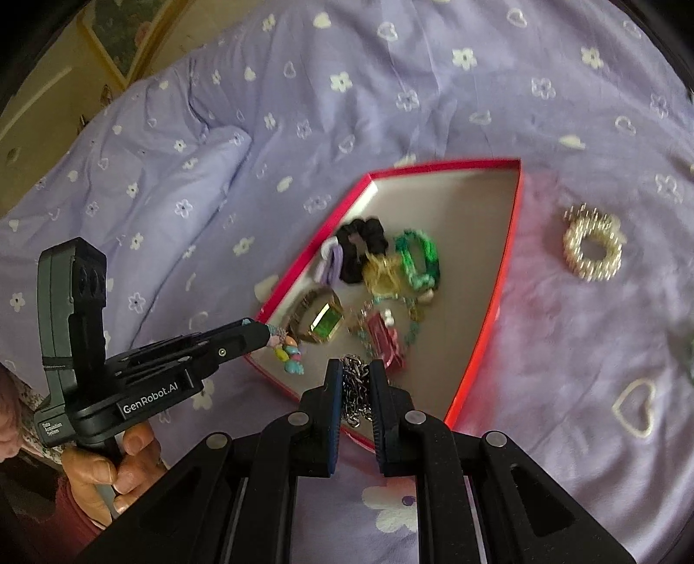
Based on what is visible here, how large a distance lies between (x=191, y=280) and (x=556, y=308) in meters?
0.540

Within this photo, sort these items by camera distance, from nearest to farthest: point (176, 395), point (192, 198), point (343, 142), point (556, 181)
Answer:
point (176, 395), point (556, 181), point (343, 142), point (192, 198)

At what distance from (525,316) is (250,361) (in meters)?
0.229

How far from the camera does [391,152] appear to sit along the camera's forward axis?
37.5 cm

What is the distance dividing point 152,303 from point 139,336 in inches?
3.26

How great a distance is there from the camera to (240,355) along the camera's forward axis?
164 mm

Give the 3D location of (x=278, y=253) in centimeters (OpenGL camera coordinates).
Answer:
(-10.1, 6.0, -35.0)

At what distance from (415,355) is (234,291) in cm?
27.1

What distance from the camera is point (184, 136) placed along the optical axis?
0.633 metres

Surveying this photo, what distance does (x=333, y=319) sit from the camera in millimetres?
233

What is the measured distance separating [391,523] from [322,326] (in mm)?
166

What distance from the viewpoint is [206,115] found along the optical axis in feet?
1.959

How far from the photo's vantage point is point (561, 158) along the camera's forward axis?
19.9 centimetres

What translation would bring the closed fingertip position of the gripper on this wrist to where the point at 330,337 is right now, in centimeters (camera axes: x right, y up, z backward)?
(-2.1, 0.2, -10.1)

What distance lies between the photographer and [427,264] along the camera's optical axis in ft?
0.696

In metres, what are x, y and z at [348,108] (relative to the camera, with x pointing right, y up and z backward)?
(-0.007, 0.360, -0.417)

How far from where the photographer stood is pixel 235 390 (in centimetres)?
23.3

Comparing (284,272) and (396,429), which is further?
(284,272)

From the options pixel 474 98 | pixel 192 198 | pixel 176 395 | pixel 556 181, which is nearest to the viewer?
pixel 176 395

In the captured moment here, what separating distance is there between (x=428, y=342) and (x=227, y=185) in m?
0.663

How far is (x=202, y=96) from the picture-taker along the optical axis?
537mm

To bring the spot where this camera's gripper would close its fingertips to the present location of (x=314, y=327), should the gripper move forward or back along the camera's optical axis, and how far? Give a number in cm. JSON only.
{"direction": "forward", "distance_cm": 9.8}

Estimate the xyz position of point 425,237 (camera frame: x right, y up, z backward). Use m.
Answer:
(0.066, 0.055, -0.234)

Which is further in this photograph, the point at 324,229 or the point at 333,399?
the point at 324,229

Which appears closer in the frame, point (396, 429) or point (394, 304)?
point (396, 429)

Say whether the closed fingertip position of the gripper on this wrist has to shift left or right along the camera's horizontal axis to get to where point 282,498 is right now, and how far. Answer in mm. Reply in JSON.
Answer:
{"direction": "left", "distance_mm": 16}

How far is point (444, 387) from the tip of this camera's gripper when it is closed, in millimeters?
63
